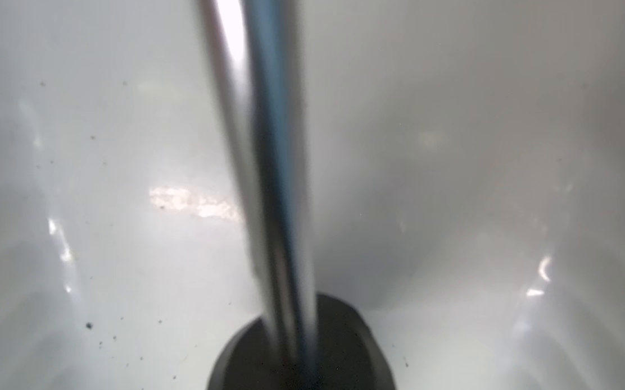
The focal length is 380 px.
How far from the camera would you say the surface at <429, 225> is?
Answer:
4 inches
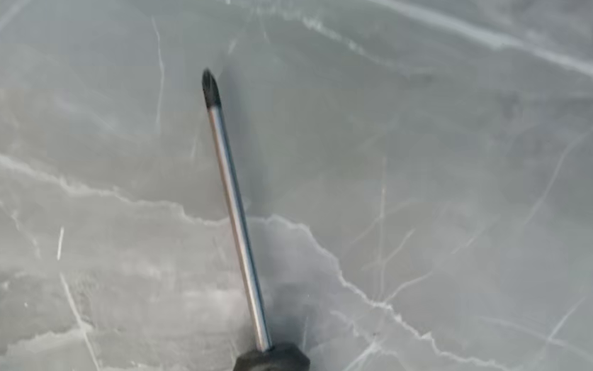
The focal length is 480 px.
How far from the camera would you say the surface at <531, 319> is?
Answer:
7 inches
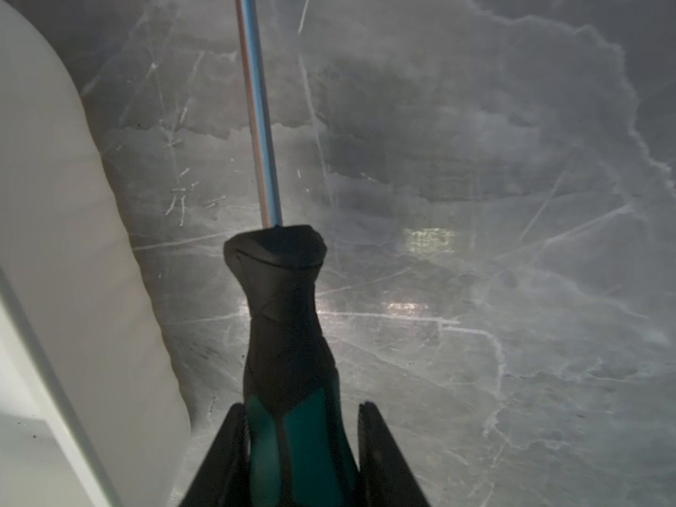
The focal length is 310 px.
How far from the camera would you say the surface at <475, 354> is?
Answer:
6 inches
